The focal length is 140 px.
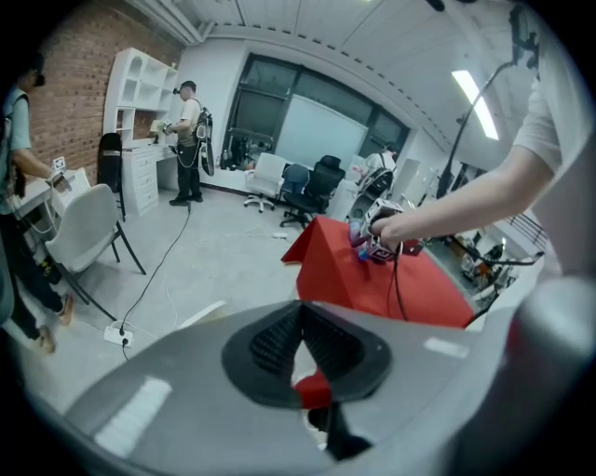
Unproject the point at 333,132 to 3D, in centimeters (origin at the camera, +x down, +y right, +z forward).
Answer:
(-191.9, 66.8, 233.1)

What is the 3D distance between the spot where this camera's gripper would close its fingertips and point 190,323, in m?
0.350

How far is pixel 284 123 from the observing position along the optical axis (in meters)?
2.144

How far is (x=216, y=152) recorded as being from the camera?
1.985 meters

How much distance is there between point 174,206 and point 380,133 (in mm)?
3986

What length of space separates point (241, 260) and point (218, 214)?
34.66 inches

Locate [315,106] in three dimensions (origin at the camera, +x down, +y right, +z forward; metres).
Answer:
(-2.293, 0.294, 2.043)

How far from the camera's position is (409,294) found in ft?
1.180

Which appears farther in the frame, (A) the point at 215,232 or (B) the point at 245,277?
(A) the point at 215,232

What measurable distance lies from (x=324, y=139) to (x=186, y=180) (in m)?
2.424

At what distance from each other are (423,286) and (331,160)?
6.205 ft

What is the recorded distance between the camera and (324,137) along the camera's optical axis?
2.358 meters

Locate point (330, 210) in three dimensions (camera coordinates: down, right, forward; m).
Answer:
(-0.417, 0.603, 2.670)

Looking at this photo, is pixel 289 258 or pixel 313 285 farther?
pixel 289 258

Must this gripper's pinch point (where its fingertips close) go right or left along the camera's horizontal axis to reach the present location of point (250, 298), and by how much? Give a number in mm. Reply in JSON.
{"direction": "left", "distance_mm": 379}

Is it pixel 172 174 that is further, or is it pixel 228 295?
pixel 172 174

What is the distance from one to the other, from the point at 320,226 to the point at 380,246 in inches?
11.31

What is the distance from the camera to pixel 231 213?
184.6 cm

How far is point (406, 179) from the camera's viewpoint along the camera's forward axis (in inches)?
94.10

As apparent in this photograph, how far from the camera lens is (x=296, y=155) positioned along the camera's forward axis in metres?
2.468

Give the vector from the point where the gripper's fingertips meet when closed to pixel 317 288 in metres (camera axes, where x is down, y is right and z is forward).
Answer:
(0.139, 0.053, 0.344)

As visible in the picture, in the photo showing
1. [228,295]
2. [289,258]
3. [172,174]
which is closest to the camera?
[289,258]

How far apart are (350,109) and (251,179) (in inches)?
93.47

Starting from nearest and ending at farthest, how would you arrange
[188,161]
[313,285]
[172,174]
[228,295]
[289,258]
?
[313,285] → [289,258] → [228,295] → [188,161] → [172,174]

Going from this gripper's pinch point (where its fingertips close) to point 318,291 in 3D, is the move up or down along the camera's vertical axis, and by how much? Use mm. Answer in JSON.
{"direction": "down", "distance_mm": 144}

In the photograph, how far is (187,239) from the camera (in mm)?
1196

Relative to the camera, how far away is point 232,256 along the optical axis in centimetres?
125.2
